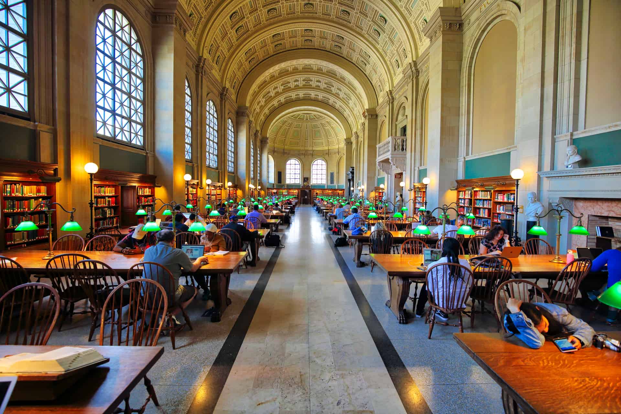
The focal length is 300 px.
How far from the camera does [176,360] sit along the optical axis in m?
3.08

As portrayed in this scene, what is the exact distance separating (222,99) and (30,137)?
591 inches

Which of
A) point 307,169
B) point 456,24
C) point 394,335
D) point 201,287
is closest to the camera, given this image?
point 394,335

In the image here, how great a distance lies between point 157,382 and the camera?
8.89 ft

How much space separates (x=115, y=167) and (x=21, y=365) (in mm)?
9419

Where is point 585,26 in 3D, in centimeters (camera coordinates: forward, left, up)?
(651, -600, 394)

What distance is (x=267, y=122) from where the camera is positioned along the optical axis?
34312mm

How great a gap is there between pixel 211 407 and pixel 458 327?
3090 mm

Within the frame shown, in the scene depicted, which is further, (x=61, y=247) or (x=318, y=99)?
(x=318, y=99)

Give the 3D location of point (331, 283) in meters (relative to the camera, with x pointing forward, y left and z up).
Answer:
(5.85, -0.40, -1.50)

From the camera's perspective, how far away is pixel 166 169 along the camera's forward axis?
11.6 meters

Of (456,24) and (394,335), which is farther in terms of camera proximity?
(456,24)

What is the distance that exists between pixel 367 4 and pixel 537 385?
64.6 ft

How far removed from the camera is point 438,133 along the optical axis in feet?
38.8

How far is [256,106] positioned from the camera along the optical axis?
1160 inches

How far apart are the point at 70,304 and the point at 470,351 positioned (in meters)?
4.67

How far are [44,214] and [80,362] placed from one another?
23.7 feet

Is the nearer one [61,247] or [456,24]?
[61,247]

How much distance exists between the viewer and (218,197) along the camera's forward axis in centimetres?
1955

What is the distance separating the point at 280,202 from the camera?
2355 centimetres

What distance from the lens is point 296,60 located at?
24.2m

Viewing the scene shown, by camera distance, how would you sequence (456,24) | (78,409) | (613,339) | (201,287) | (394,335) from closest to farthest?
(78,409), (613,339), (394,335), (201,287), (456,24)

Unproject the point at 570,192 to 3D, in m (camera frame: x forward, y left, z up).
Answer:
(6.55, -5.70, 0.31)
